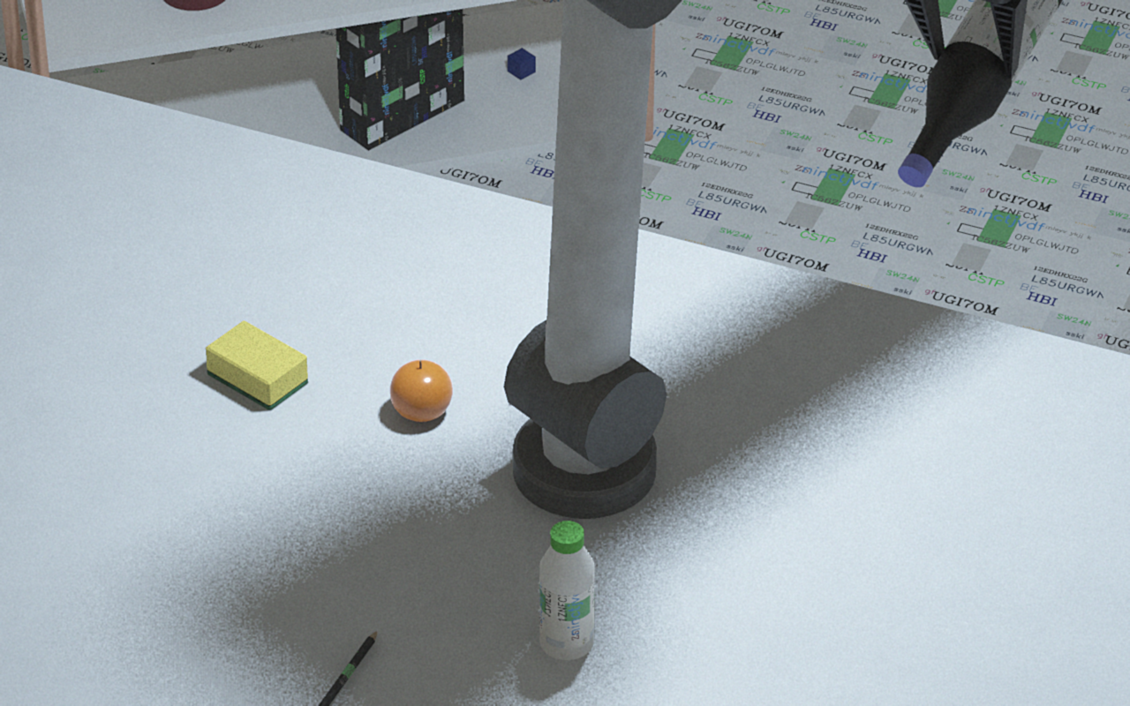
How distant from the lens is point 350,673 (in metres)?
3.613

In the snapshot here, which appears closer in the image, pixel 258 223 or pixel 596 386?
pixel 596 386

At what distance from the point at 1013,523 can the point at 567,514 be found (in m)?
0.424

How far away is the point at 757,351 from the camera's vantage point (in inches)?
156.18

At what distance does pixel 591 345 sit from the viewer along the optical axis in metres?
3.677

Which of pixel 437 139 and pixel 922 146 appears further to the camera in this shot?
pixel 437 139

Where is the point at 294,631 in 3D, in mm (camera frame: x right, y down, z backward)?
(-249, 256, -3663)

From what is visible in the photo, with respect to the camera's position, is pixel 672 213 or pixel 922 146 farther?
pixel 672 213

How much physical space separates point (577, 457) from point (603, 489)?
1.52 inches

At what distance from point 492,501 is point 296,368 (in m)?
0.253

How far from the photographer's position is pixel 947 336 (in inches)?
156.89

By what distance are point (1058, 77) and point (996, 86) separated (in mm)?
1468

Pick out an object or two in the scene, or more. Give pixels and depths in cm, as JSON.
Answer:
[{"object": "sponge", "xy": [257, 365], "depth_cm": 389.3}]

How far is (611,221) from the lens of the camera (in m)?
3.592

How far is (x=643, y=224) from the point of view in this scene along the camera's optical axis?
5122 millimetres

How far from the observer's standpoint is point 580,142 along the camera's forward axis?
3542 millimetres

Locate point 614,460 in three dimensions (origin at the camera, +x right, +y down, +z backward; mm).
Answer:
(47, 101, -3750)

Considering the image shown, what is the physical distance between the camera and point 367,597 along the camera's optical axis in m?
3.697
